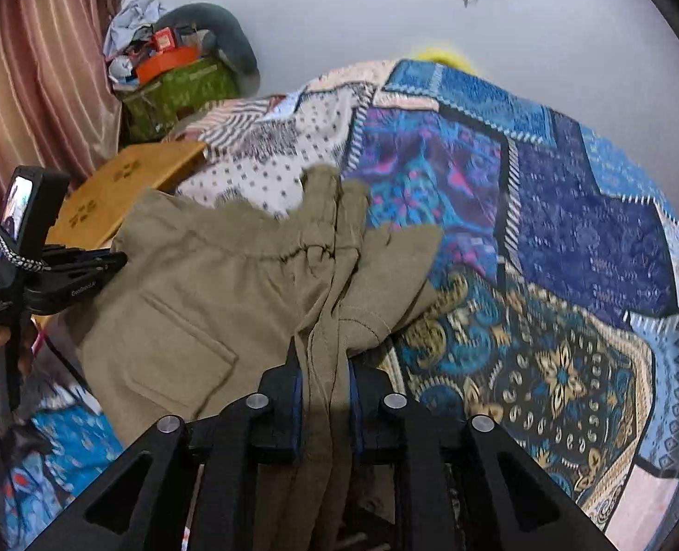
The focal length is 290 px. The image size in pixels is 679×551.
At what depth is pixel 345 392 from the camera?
3.94 inches

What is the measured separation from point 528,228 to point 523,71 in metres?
1.031

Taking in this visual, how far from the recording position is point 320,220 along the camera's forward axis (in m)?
0.156

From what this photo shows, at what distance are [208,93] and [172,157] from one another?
0.893 metres

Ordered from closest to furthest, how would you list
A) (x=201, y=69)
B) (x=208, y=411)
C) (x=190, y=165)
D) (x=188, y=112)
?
(x=208, y=411) → (x=190, y=165) → (x=188, y=112) → (x=201, y=69)

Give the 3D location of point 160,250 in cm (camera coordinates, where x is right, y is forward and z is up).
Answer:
(-14.5, 20.0, 2.0)

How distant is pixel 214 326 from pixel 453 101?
40.7 centimetres

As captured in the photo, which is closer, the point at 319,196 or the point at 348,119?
the point at 319,196

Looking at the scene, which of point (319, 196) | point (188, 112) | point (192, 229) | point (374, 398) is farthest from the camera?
point (188, 112)

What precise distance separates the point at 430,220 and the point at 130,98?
147.9 centimetres

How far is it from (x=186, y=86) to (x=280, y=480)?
138.9 cm

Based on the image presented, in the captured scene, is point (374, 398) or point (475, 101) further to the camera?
point (475, 101)

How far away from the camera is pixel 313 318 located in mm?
122

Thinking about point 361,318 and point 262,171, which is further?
point 262,171

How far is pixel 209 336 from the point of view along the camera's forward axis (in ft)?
0.462

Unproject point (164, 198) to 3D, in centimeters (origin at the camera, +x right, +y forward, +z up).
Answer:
(-18.1, 25.0, 8.1)

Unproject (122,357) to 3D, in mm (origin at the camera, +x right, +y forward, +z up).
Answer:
(-145, 146, -56)

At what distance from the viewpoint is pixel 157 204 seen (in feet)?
0.797

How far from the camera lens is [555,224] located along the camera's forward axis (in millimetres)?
240

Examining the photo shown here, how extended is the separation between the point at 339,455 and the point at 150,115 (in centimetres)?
148.5

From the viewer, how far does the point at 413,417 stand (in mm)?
69

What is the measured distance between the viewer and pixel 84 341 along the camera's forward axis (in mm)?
157

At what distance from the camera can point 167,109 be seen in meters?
0.933
